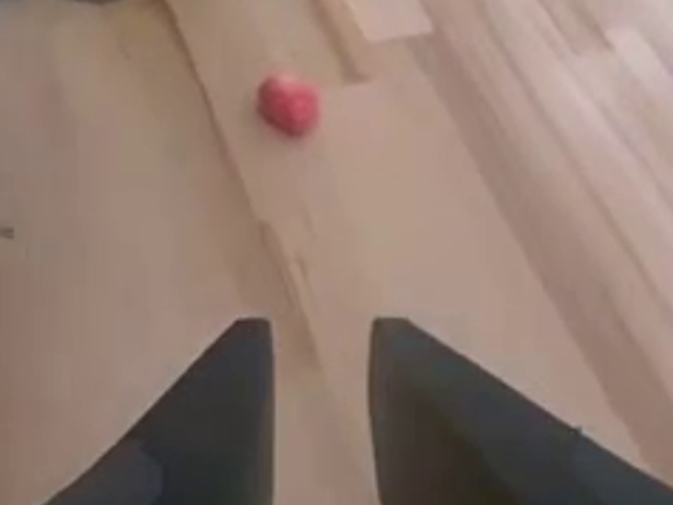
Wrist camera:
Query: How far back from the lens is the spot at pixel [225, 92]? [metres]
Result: about 0.433 metres
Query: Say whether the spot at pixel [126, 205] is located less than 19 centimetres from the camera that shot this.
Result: no
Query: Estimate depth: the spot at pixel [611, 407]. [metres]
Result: about 0.392 metres
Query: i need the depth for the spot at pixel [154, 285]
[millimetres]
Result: about 370 millimetres
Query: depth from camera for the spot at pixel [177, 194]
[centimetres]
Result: about 39.5 centimetres
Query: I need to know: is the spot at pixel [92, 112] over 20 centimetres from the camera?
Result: yes
